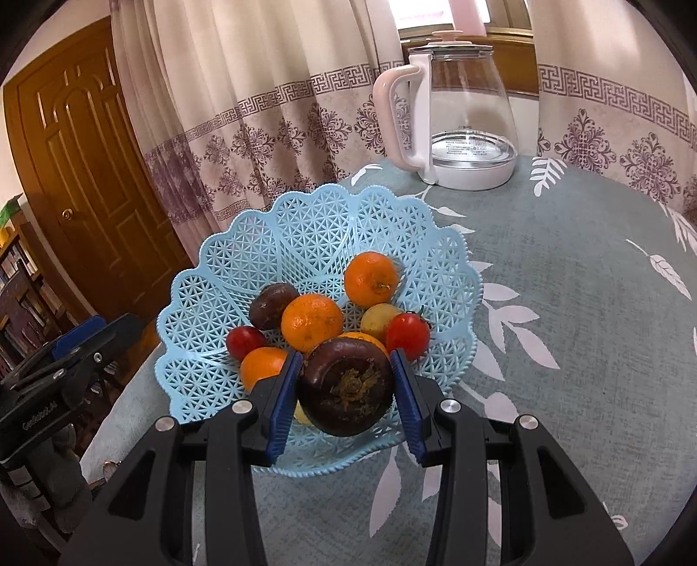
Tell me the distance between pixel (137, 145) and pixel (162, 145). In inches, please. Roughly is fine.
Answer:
Around 14 inches.
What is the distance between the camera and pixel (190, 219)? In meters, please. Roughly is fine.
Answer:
Around 1.21 meters.
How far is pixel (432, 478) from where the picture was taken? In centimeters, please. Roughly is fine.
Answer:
Around 11 centimeters.
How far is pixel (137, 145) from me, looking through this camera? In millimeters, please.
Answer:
Around 1026 millimeters.
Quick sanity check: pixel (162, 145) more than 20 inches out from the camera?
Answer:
Yes.
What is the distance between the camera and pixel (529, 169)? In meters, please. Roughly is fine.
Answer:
Around 0.30 meters.
